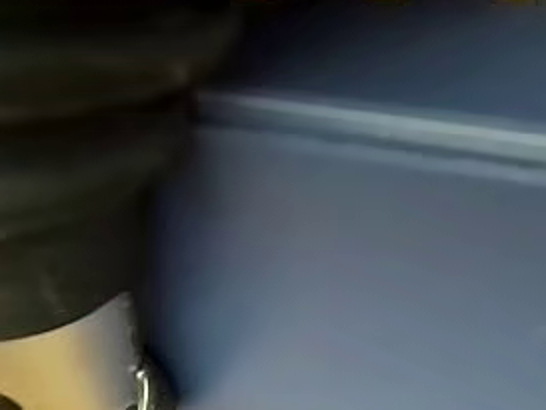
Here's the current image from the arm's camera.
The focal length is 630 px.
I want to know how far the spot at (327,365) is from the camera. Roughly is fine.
Maybe 8 cm.
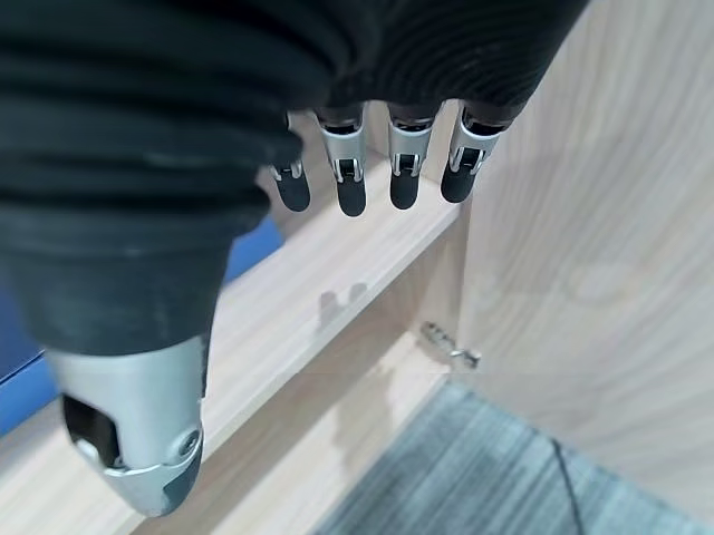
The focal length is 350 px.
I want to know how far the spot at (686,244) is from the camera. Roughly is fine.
Maybe 19 cm.
